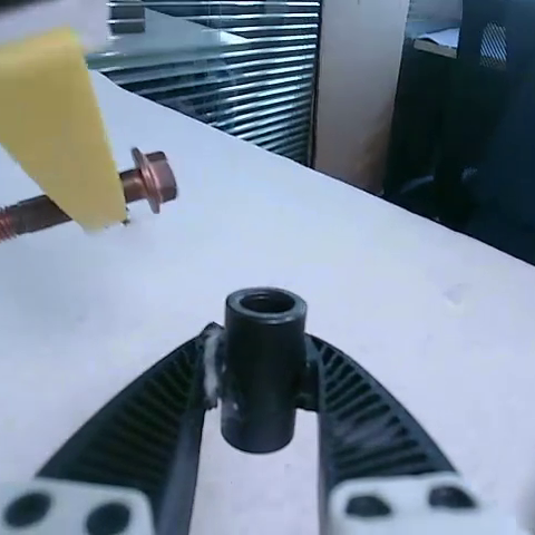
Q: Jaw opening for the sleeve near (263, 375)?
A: 22 mm.
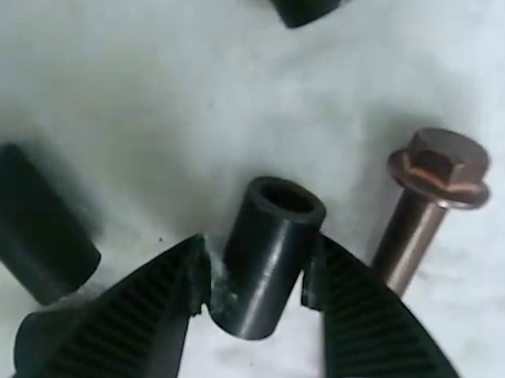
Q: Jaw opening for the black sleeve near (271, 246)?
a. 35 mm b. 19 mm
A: b
